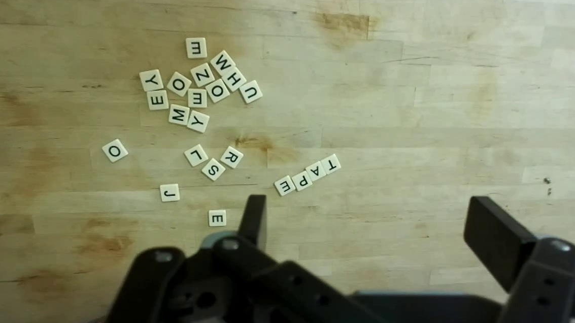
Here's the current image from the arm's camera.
is the point at x=289, y=280 nearer to camera compared to the point at x=38, y=4

Yes

How far is the point at x=309, y=62 from where the picture was taken (centimetres)?

~39.3 centimeters

Range to the point at x=250, y=168 (centimetres)?

~41.3 centimeters

Can you estimate how far the point at x=250, y=168 is from the point at x=71, y=172 (centimetres)?

~18.5 centimeters

Compute the depth of the point at x=237, y=165 in camera coordinates. In centimetres, please.

~41.0 centimeters

What's the depth of the point at x=398, y=65 in this frame (centimetres)?

~40.6 centimeters

